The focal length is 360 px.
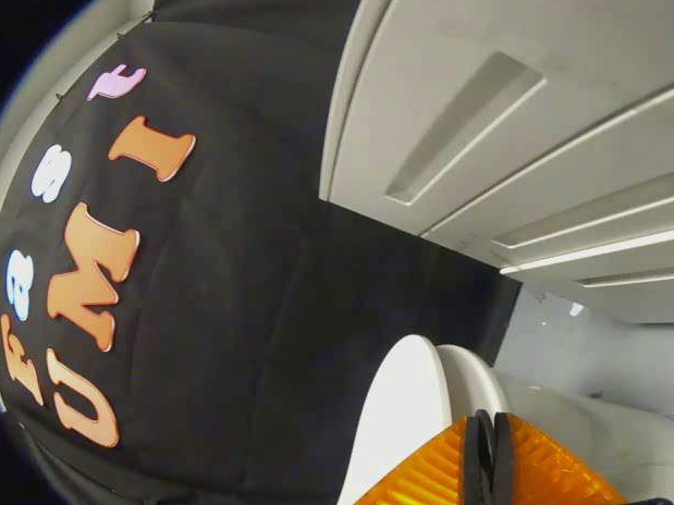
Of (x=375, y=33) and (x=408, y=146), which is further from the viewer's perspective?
(x=408, y=146)

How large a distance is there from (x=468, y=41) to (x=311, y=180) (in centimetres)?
88.7

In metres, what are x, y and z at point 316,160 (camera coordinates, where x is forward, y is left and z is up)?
(0.998, 0.074, 0.294)

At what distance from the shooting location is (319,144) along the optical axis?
3.279 ft

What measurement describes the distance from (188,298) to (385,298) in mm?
564

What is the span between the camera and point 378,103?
0.661 feet

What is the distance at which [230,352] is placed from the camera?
0.931 meters

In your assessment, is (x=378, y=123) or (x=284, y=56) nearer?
(x=378, y=123)

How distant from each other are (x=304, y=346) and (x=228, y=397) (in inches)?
11.59

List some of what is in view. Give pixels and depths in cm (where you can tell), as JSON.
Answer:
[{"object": "toilet lid", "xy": [397, 406]}, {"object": "toilet bowl", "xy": [648, 450]}, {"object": "floor", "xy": [648, 362], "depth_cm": 39.3}]

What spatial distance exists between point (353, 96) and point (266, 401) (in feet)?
3.155

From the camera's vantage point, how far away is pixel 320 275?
0.980m

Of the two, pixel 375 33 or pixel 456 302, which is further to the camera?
pixel 456 302

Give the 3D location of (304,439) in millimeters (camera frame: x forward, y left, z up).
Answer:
(957, 154, -623)

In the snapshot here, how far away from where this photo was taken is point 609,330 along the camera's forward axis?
520 millimetres

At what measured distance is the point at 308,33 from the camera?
0.953 m

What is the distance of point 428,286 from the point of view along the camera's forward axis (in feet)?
3.369

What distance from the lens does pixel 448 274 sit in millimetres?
1036
